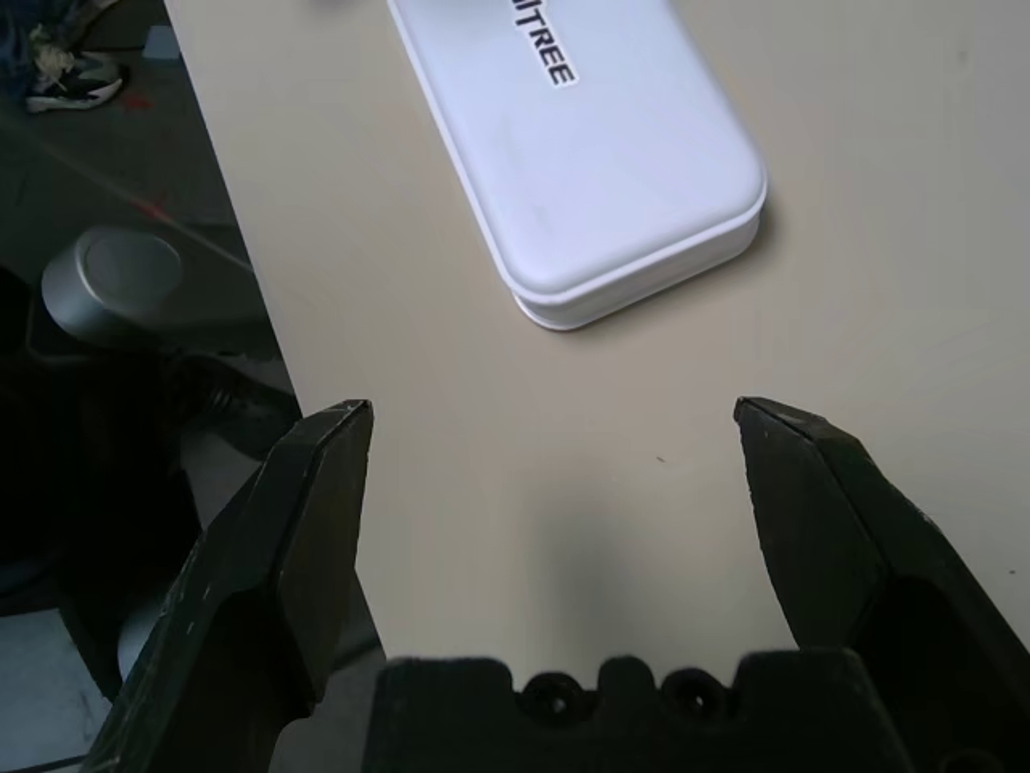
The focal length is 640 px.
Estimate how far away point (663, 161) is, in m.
0.194
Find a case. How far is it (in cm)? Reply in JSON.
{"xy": [596, 153], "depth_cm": 19.8}
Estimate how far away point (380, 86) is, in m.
0.251
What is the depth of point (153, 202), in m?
1.154
